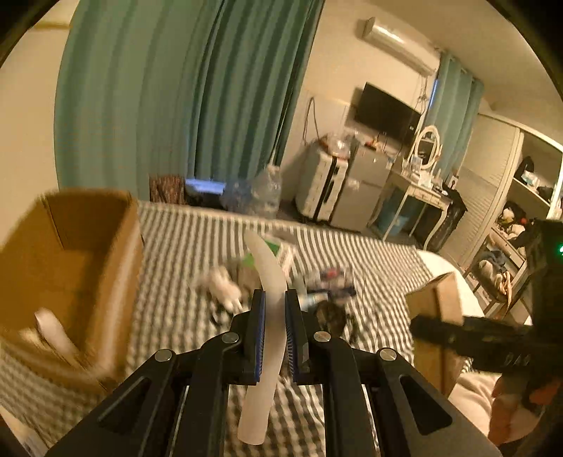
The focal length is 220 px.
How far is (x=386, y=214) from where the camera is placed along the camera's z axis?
6.743ft

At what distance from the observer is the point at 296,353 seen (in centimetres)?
7.2

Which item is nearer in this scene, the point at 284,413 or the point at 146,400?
the point at 146,400

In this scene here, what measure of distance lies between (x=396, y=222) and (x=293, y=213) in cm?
108.6

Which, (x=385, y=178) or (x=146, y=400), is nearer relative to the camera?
(x=146, y=400)

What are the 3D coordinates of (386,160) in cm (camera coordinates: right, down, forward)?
(100.8, -69.4, 167.8)

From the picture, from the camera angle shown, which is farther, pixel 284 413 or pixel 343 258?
pixel 343 258

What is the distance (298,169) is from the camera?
2096mm

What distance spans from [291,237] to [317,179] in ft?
4.471

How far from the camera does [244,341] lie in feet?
0.255

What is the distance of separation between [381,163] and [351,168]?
299mm

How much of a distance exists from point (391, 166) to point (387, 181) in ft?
0.530

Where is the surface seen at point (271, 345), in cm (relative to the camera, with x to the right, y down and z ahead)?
(-0.2, 6.2, 11.2)

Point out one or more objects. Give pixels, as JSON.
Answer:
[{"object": "white tube", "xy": [266, 334]}, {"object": "carton", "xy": [76, 278]}]

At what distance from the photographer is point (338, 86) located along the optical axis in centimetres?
155.1

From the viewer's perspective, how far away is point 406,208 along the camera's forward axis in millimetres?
1950

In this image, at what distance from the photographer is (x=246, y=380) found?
0.065m

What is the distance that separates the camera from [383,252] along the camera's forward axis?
0.641m
